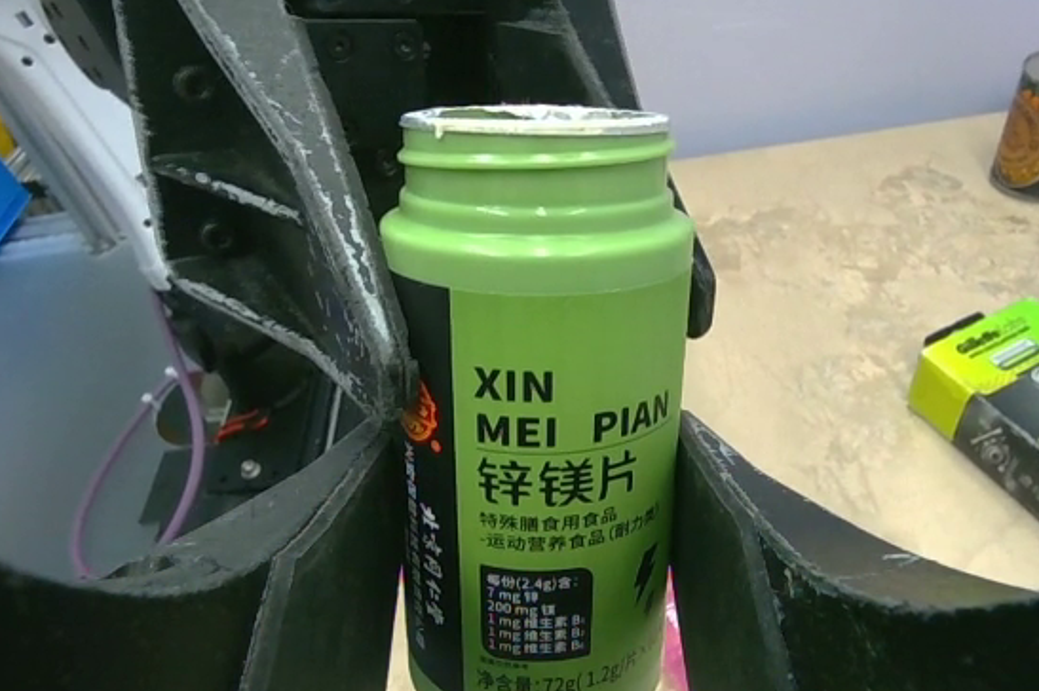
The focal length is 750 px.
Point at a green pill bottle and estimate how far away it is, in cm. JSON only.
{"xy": [536, 240], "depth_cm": 9.7}
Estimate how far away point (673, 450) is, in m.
0.121
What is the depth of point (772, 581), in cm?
7.8
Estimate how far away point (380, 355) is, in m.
0.108
